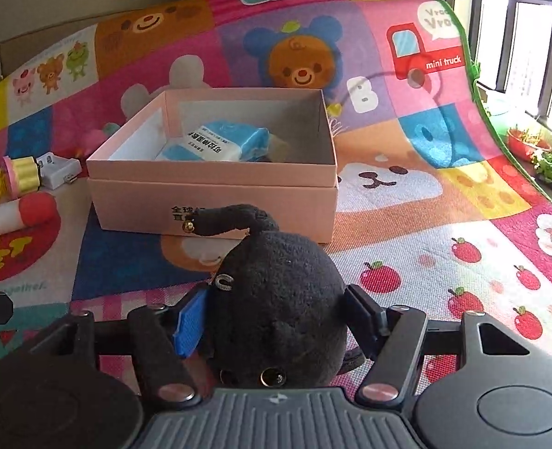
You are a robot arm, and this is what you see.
In this image, the depth of the mat @ column 435, row 221 is roughly 296 mm.
The scene depth at the blue-and-white packet @ column 222, row 140 is 319 mm.
Between pixel column 379, row 210 and the pink box @ column 213, row 193, the greater distance from the camera belongs to pixel column 379, row 210.
The range from the camera to pixel column 515, row 137 is 1776 mm.
Looking at pixel column 478, row 198 and pixel column 54, row 400, what sits nearer the lens is pixel column 54, row 400.
Pixel column 333, row 292 is at a depth of 117 mm.
The 3D distance between the blue-and-white packet @ column 222, row 140 and pixel column 135, row 97 comes to 209 mm.
